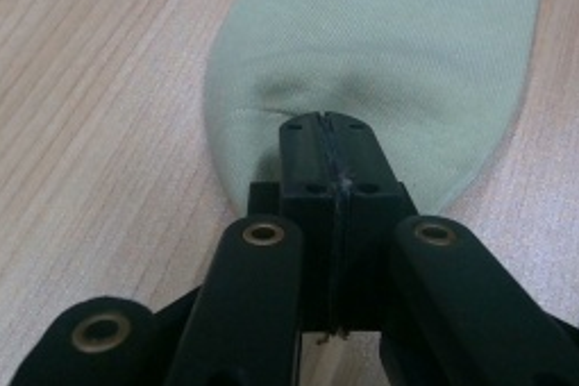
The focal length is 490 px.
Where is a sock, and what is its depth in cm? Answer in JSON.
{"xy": [375, 30], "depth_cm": 11.6}
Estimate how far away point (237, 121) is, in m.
0.10
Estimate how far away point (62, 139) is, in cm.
12.4
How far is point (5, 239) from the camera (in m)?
0.11
